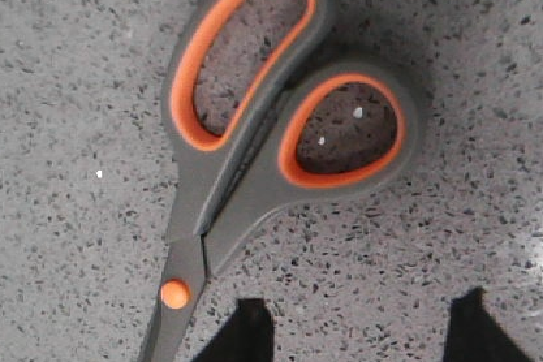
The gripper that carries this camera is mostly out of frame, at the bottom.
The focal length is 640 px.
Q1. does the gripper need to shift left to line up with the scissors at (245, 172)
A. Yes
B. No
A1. A. Yes

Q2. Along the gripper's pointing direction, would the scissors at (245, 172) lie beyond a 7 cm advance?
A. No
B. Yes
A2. B. Yes

